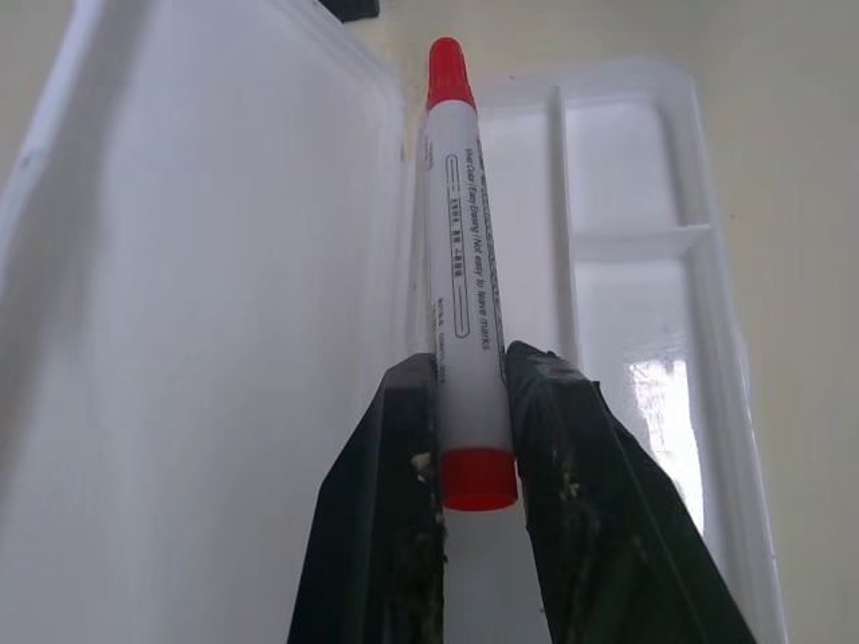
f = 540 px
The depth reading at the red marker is 4 in.
